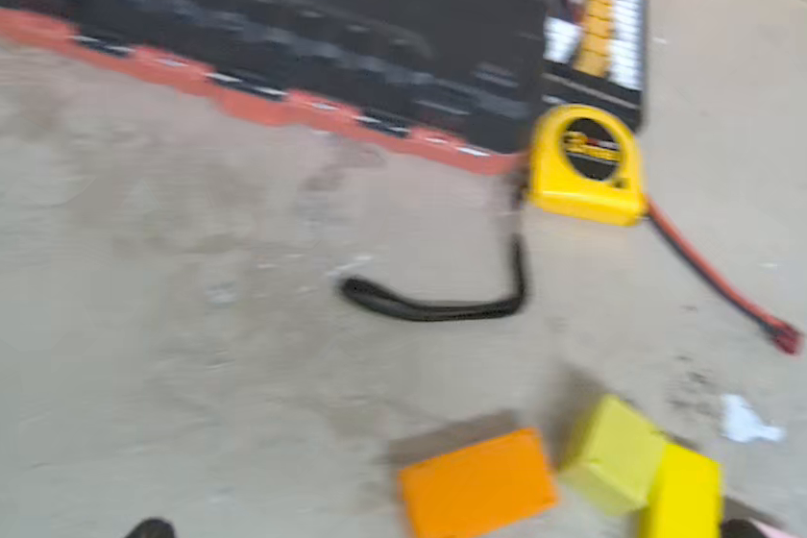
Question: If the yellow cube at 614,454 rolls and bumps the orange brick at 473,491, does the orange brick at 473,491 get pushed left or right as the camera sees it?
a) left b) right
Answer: a)

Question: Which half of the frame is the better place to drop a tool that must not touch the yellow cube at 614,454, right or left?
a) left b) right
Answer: a)

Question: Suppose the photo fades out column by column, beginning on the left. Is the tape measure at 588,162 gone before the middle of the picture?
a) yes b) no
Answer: b)

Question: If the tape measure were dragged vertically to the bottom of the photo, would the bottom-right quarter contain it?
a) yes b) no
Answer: a)

